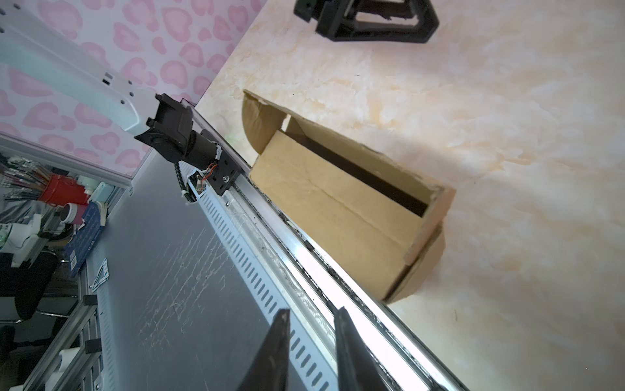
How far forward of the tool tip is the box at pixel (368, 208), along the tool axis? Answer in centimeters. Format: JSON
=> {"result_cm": 6}
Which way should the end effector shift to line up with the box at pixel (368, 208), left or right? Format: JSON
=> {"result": "right"}
